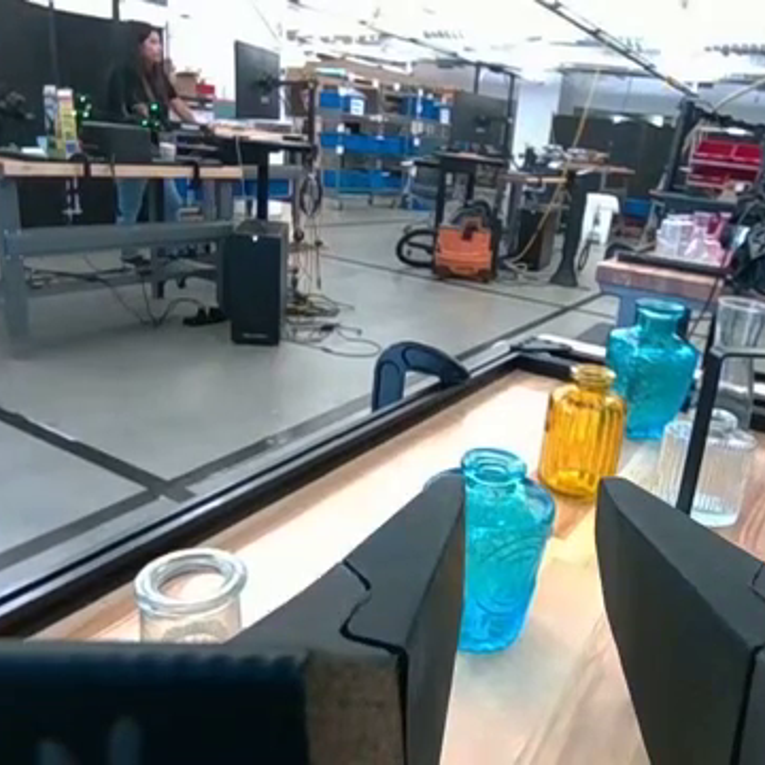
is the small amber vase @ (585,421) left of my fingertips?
No.

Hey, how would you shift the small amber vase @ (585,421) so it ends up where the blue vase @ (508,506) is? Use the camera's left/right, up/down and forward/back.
6.5cm to the left; 3.3cm down; 17.9cm back.

